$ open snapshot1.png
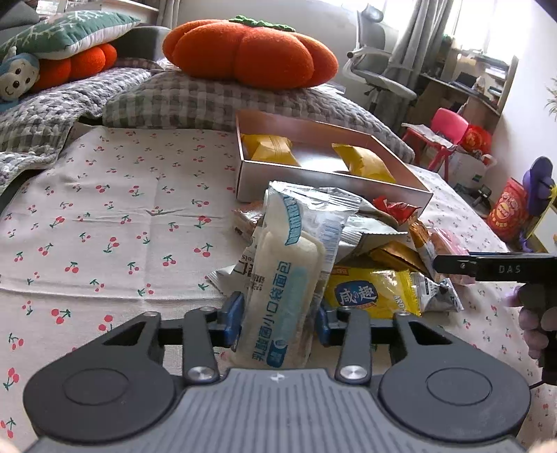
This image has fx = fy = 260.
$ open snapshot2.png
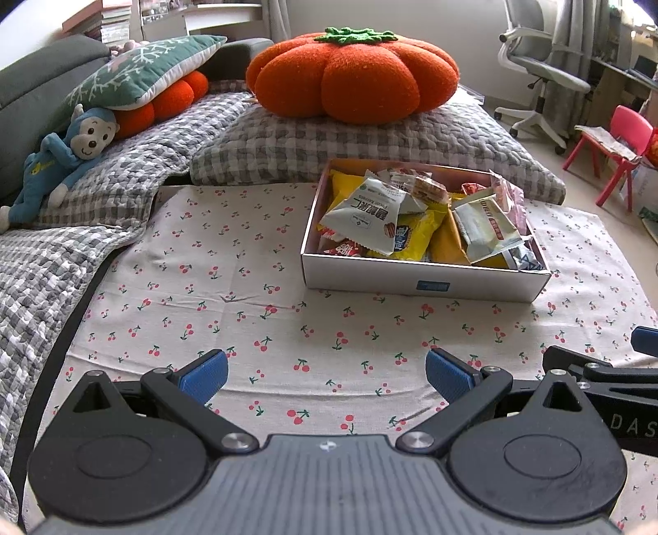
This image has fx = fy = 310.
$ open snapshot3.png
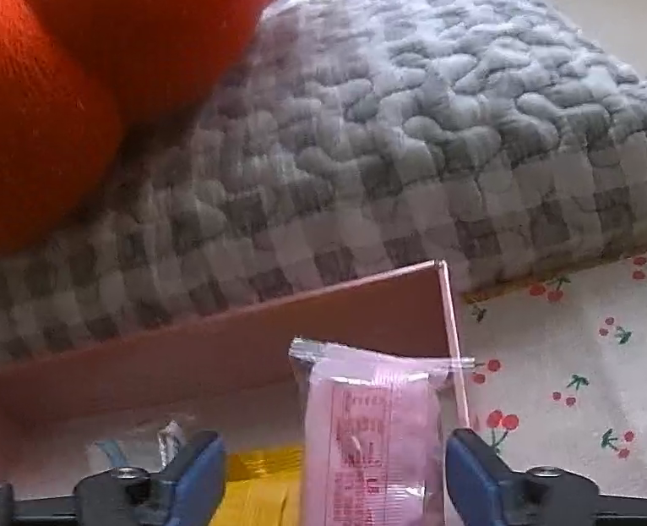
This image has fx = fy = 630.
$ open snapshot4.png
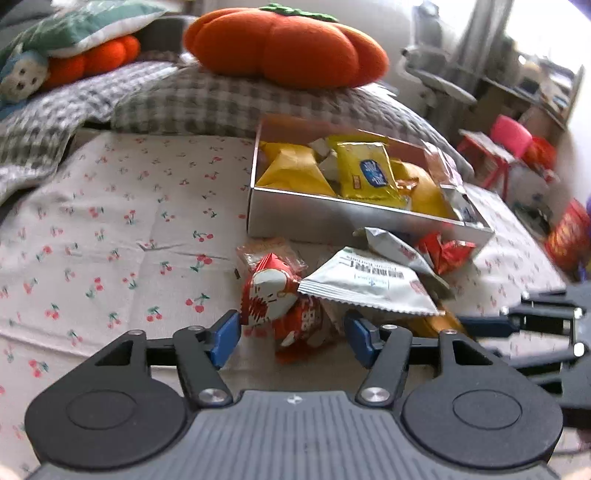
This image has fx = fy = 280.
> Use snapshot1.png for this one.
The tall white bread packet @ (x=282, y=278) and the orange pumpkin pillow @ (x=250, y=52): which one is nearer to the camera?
The tall white bread packet.
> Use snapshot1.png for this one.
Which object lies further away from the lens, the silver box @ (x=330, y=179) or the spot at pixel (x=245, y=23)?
The spot at pixel (x=245, y=23).
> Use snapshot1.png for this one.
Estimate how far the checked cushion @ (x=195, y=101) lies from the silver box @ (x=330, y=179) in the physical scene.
26.9 centimetres.
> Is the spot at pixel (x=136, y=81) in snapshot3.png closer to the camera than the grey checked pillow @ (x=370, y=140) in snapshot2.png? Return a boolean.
True
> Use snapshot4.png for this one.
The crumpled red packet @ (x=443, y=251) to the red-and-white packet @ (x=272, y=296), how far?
15.1 centimetres.
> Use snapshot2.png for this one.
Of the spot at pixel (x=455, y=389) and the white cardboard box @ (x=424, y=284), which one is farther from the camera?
The white cardboard box @ (x=424, y=284).
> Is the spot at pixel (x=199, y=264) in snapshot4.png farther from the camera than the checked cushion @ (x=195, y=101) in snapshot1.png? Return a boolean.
False
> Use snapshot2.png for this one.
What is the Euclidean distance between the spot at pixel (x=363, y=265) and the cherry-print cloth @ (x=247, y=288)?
12.6 centimetres.
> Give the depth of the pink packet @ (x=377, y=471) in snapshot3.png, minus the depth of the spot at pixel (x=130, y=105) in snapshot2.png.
-29.0 centimetres.
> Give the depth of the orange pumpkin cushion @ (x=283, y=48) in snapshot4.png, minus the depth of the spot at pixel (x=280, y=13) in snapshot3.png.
-10.9 centimetres.
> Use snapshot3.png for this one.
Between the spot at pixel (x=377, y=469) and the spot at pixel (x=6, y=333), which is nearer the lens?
The spot at pixel (x=377, y=469).
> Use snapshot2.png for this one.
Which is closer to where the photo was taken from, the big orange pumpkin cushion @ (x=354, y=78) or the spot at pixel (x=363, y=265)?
The spot at pixel (x=363, y=265).
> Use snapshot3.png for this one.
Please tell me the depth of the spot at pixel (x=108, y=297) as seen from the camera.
29.7 centimetres.
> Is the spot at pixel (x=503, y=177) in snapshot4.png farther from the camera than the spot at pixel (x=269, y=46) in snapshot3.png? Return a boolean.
True
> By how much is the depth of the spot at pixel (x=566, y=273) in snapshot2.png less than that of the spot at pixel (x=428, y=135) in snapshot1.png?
104.1 centimetres.
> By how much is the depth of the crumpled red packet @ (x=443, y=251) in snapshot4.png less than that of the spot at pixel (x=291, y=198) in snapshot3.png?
6.8 centimetres.
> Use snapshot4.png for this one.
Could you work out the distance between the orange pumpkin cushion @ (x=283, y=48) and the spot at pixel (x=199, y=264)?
30.4 centimetres.
